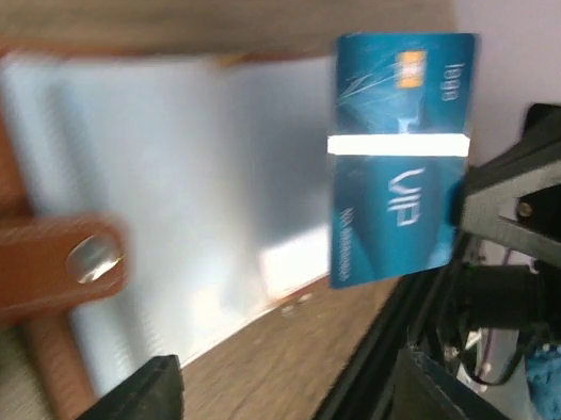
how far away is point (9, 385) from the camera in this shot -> Its depth is about 0.101 m.
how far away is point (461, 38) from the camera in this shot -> Its depth is about 0.132 m.
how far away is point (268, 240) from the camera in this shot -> Its depth is about 0.165 m.
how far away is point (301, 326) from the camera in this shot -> Its depth is about 0.203 m.
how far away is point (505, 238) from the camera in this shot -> Its depth is about 0.157 m.
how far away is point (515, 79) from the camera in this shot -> Its depth is about 0.587 m.
